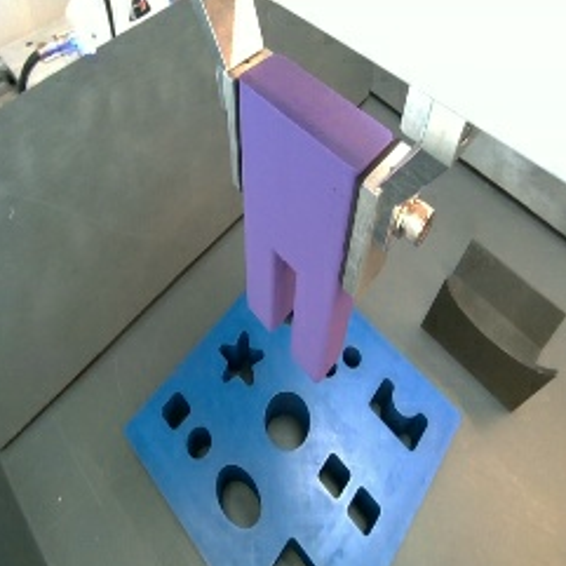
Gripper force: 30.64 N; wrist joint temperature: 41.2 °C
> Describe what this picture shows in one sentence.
A robot gripper holds a purple two-pronged block above a blue board with variously shaped holes, with a dark block with a curved face lying nearby on a grey surface.
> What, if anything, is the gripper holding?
A purple two-pronged block
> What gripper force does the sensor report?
The gripper force is 30.64 N.
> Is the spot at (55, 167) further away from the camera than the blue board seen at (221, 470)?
Yes.
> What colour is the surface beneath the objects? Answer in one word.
Grey
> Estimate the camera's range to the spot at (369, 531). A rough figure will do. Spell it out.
Thirty-two centimetres.
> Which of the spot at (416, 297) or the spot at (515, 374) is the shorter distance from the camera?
The spot at (515, 374).
